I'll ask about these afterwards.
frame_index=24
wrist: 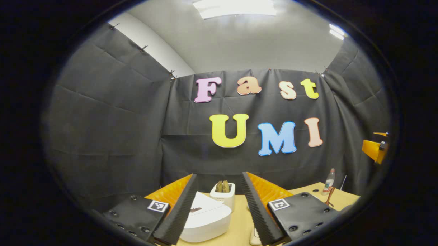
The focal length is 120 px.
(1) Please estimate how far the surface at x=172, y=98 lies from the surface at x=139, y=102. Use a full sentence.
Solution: The surface at x=172, y=98 and the surface at x=139, y=102 sit about 18.3 in from each other.
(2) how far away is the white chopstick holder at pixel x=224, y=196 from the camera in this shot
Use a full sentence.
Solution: Seen from the camera, the white chopstick holder at pixel x=224, y=196 lies at a depth of 19.4 in.
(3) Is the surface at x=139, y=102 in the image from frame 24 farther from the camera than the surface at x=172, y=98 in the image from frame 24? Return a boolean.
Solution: false
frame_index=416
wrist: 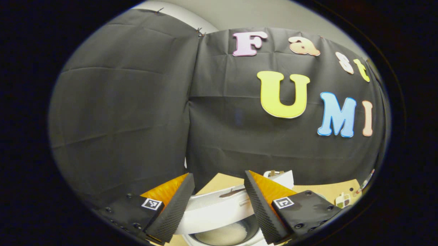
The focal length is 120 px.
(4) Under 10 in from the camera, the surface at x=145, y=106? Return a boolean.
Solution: false
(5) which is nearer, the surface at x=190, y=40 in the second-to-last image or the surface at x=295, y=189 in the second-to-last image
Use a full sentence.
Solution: Looking at the surface at x=190, y=40 in the second-to-last image and the surface at x=295, y=189 in the second-to-last image, the camera sits closer to the surface at x=295, y=189 in the second-to-last image.
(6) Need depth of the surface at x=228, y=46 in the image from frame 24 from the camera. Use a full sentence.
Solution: The distance from the camera to the surface at x=228, y=46 in the image from frame 24 is 75.7 in.
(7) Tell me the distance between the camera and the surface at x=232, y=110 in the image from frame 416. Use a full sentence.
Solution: Along the camera's viewing axis, the surface at x=232, y=110 in the image from frame 416 is 29.5 in out.
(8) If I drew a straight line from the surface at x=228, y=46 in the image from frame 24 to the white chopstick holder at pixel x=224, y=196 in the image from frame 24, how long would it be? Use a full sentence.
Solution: The surface at x=228, y=46 in the image from frame 24 and the white chopstick holder at pixel x=224, y=196 in the image from frame 24 sit about 106.7 in from each other.
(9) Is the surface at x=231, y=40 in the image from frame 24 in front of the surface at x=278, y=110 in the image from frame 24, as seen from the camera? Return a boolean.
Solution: false
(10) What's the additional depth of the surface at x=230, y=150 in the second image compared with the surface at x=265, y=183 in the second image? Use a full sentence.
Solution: Behind the surface at x=265, y=183 in the second image, at a greater camera distance, sits the surface at x=230, y=150 in the second image, by 25.9 in.
